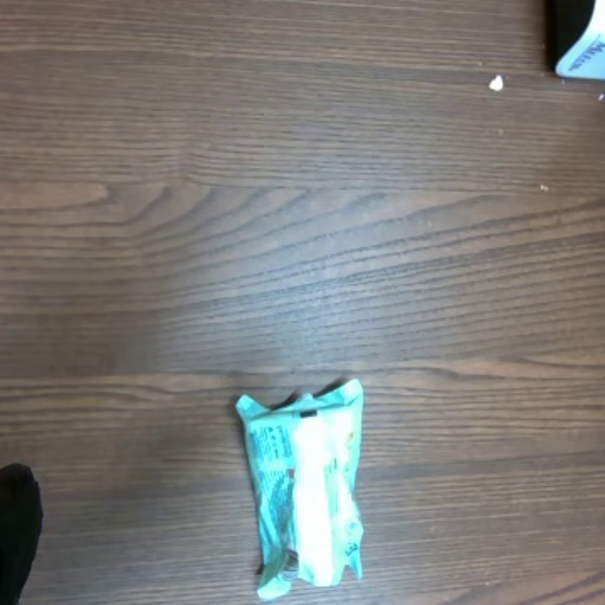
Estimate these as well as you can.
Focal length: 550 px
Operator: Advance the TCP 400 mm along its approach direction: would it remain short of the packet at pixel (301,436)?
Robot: No.
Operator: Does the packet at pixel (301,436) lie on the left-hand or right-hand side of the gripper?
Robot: The answer is left.
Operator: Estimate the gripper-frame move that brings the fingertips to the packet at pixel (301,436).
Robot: Move the gripper 11 mm left, 145 mm down and 191 mm forward.
